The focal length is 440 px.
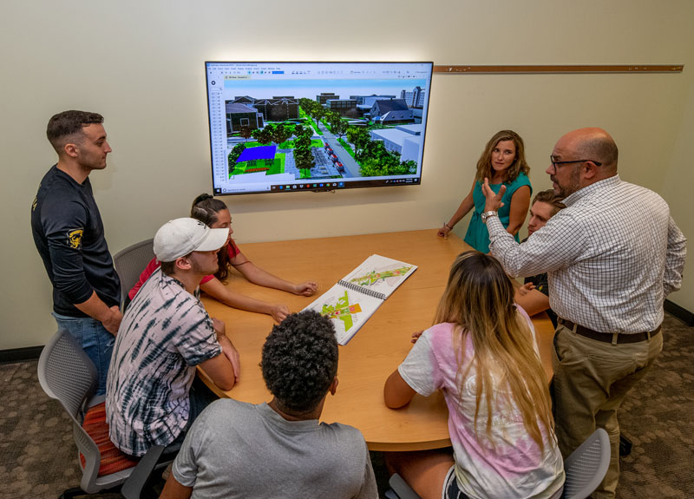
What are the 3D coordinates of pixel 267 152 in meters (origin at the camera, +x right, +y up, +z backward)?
(-0.48, 0.59, -2.66)

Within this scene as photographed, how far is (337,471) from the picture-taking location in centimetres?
107

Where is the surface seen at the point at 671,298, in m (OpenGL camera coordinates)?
(2.68, -0.40, -3.59)

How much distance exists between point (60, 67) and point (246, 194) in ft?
3.86

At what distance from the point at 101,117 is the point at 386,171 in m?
1.66

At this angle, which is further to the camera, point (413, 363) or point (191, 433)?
point (413, 363)

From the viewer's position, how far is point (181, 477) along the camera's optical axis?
45.3 inches

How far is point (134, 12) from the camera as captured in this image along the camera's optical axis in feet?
7.57

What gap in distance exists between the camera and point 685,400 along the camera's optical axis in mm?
2686

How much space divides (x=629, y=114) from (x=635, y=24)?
61 cm

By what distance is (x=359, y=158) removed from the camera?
2.83 meters

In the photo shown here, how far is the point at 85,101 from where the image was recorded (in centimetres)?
240

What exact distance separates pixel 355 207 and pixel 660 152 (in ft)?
8.25

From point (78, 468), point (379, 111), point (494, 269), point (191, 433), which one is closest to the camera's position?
point (191, 433)

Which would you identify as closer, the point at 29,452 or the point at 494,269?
the point at 494,269

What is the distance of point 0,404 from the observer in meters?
2.56

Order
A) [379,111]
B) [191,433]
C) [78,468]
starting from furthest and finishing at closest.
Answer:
[379,111] > [78,468] > [191,433]

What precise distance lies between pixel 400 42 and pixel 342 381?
2096 millimetres

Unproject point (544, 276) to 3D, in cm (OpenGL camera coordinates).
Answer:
(98, -13, -216)

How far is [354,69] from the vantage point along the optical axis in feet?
8.58

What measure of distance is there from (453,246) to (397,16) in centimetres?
147

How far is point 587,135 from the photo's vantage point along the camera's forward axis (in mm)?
1752
